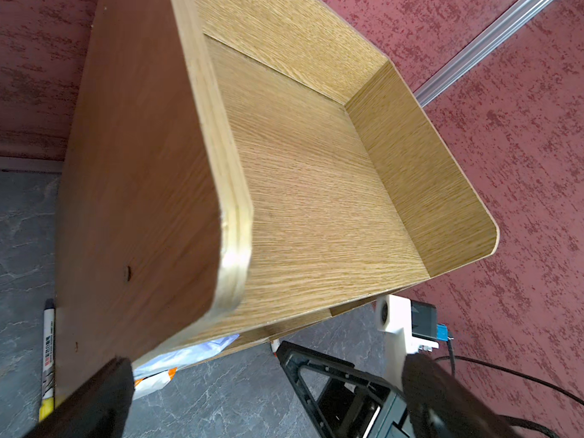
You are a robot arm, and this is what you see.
Query: Taking 80 centimetres as the threshold, is the point at x=47, y=349 beyond it from the camera?
Result: No.
Query: Estimate how far from the lens the point at x=106, y=403 is. Give it in cm.
Result: Around 7.8 centimetres.
Query: Give me the range from the camera to the point at x=525, y=124. Give it in cm.
Result: Around 63.1 centimetres.
Query: How far away from the viewer does the point at x=315, y=15 sit? Give it in cm.
Result: Around 29.1 centimetres.
Query: Please estimate how far the point at x=106, y=403 lies from the point at x=5, y=53. Give it in cm.
Result: Around 40.8 centimetres.
Query: camera to the point at x=5, y=53 distance pls
Give it in cm.
Result: Around 28.7 centimetres.
Query: What's the distance from my viewpoint to the point at x=4, y=36? Give it in cm.
Result: Around 27.4 centimetres.
Query: Along the viewing direction, how far away is the point at x=440, y=173? Give it in cm.
Result: Around 33.5 centimetres.
